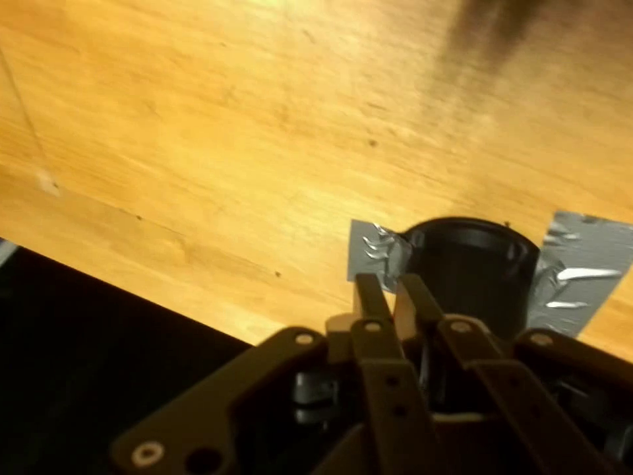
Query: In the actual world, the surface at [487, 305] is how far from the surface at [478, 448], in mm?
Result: About 221 millimetres.
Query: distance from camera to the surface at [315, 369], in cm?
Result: About 11.6 centimetres from the camera.
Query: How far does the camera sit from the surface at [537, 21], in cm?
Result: Maybe 21.0 centimetres.
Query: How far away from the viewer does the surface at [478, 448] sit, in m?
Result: Its depth is about 0.089 metres.
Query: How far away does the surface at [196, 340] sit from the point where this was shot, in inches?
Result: Close to 25.7 inches.
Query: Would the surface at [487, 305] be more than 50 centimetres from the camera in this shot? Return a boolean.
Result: false
